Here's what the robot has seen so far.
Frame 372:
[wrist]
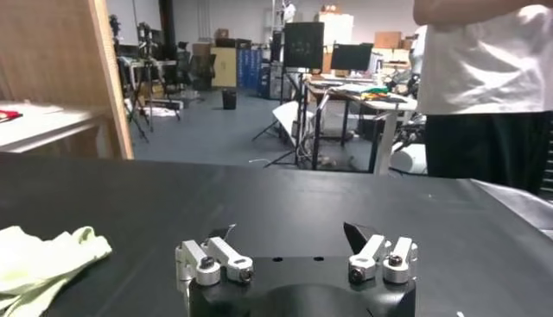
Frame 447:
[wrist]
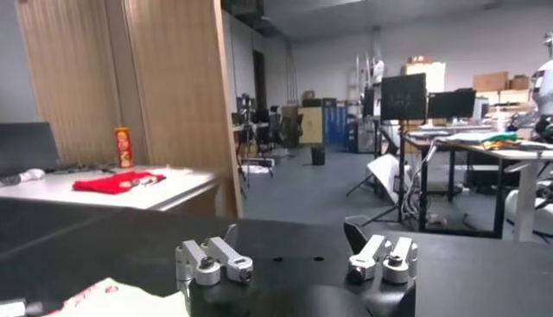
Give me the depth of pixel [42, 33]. approx. 159.4 cm
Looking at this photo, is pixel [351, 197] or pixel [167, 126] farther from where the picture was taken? pixel [351, 197]
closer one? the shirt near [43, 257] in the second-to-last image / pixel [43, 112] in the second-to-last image the shirt near [43, 257] in the second-to-last image
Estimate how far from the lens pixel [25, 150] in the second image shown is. approx. 135.0 cm
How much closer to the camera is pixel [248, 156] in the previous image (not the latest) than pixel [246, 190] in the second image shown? 85.3 cm
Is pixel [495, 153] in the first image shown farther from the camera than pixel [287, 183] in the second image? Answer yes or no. no
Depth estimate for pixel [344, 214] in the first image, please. approx. 45.4 cm
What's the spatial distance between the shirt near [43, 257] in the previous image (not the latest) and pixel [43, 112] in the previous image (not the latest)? approx. 94.9 cm
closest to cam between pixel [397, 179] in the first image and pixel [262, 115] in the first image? pixel [397, 179] in the first image
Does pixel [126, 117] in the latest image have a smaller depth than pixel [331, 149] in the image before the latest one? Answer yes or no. yes
